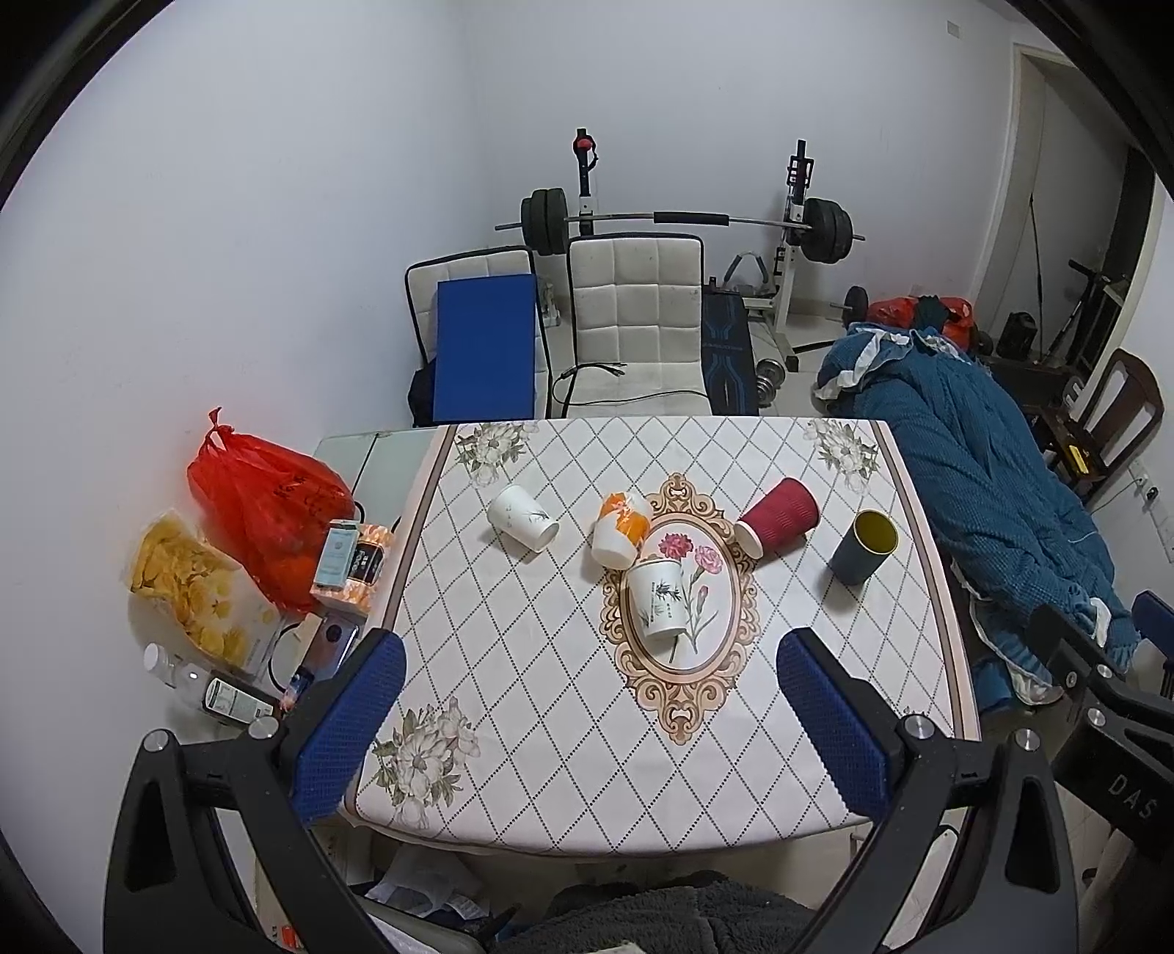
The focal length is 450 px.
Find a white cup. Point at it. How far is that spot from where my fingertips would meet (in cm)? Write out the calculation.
Where the fingertips would meet: pixel (589, 615), depth ~ 13.1 cm
White cup: pixel (523, 518), depth ~ 61.6 cm
Ahead = object depth - fingertip depth = 61.6 - 13.1 = 48.5 cm
Right of the fingertips ~ -9.1 cm
Down from the fingertips ~ -0.7 cm
Distance = sqrt(ahead**2 + right**2 + down**2) = sqrt(48.5**2 + (-9.1)**2 + (-0.7)**2) = 49.4 cm
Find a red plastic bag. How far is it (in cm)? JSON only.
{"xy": [268, 500], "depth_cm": 54.5}
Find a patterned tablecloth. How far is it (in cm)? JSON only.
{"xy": [558, 683], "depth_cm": 52.7}
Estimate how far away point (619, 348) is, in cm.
135.0
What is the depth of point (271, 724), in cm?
6.8
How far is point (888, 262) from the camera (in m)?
1.90
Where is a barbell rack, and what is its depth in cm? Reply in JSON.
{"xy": [683, 219], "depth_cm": 166.1}
